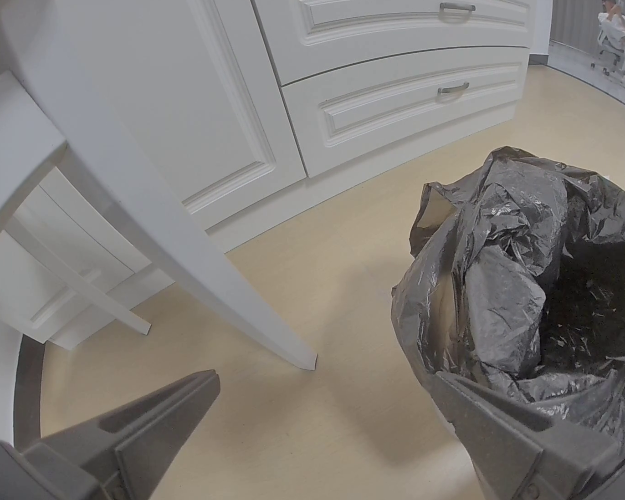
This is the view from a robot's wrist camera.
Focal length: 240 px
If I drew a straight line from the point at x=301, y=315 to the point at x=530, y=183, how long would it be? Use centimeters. 34.3 centimeters
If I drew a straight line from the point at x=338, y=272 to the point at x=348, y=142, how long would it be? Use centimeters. 25.3 centimeters
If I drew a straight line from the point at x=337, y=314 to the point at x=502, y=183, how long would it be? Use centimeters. 29.7 centimeters
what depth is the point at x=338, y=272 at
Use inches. 16.2 inches
